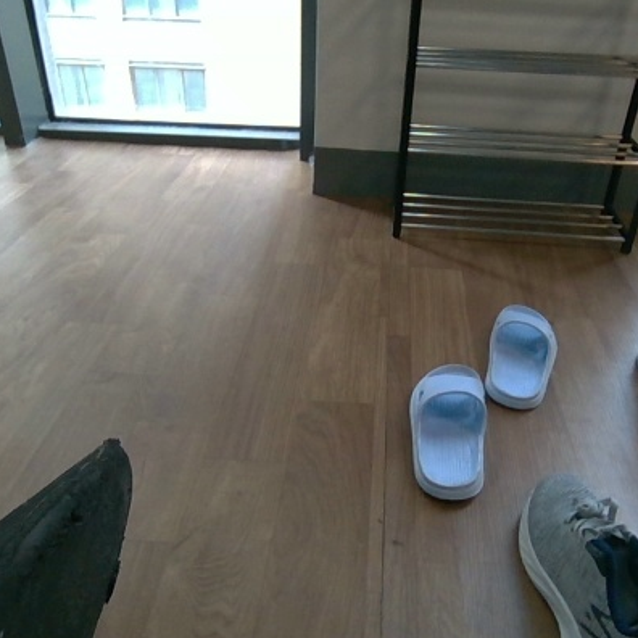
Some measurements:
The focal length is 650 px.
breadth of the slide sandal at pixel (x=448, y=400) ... 3 inches
